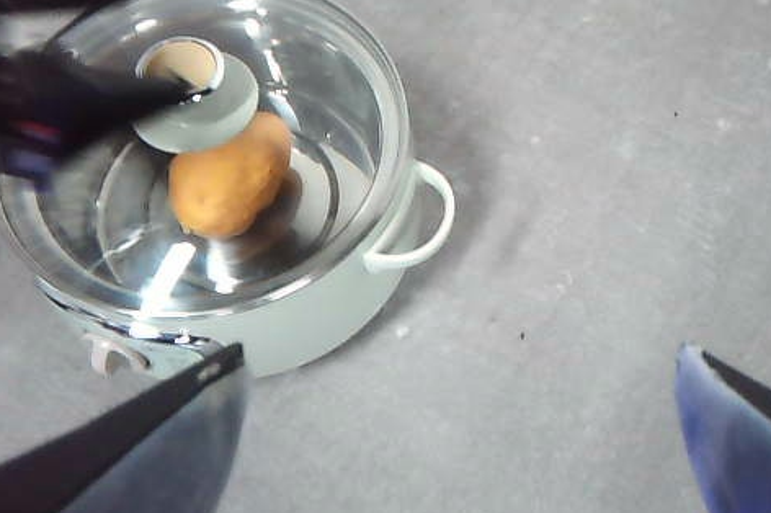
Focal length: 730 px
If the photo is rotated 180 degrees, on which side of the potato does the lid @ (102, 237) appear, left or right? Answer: Right.
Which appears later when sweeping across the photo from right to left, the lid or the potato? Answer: The lid.
